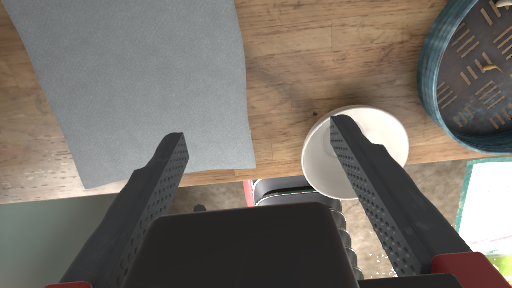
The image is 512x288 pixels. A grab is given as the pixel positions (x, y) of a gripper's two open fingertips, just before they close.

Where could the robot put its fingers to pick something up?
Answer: [[483, 77], [492, 56]]

